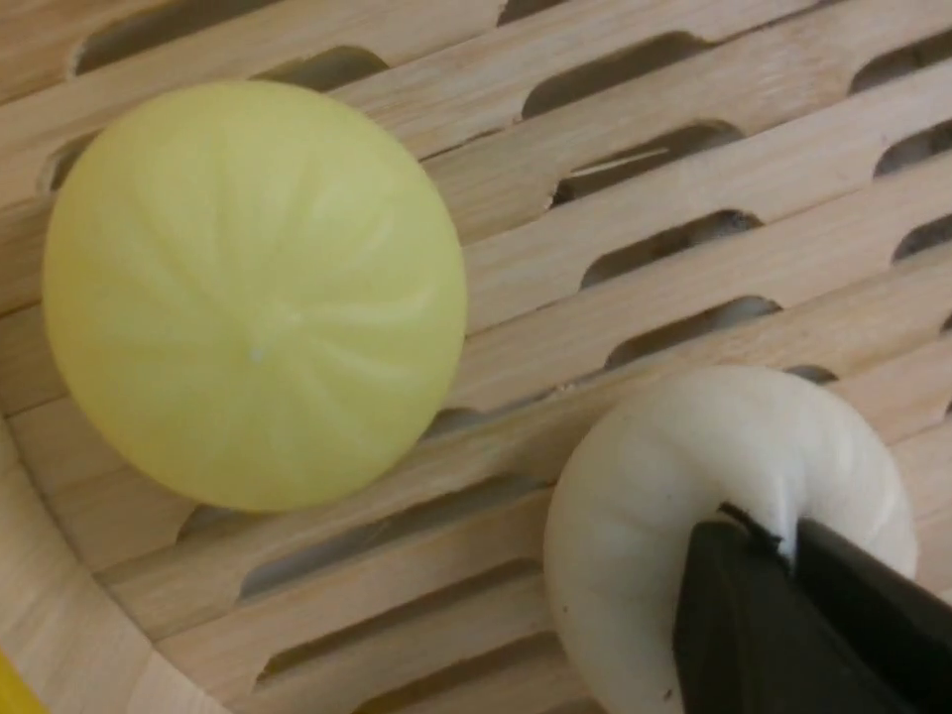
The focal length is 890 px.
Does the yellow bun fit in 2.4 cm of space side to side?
no
